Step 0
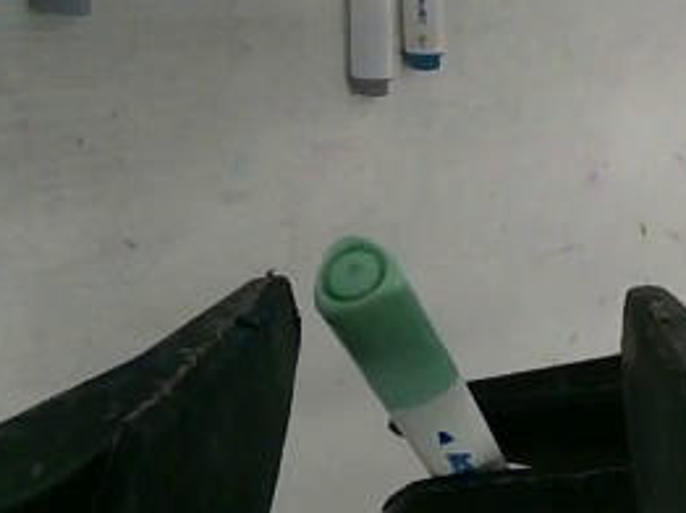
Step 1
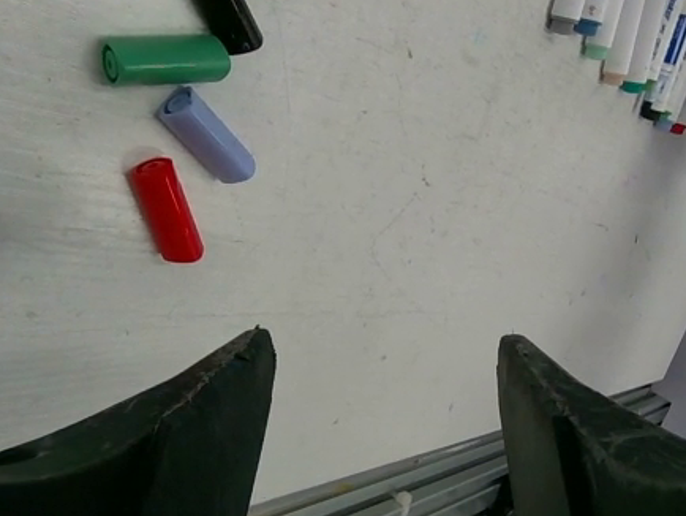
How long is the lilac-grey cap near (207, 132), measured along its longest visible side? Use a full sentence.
From one end to the other, the lilac-grey cap near (207, 132) is roughly 1.2 inches.
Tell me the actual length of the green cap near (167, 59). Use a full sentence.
Tip to tip, the green cap near (167, 59) measures about 1.3 inches.
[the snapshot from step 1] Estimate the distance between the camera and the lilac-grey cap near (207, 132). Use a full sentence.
From the lens, the lilac-grey cap near (207, 132) is about 6.9 inches away.
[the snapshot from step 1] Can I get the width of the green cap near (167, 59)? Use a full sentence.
The green cap near (167, 59) is roughly 0.5 inches across.
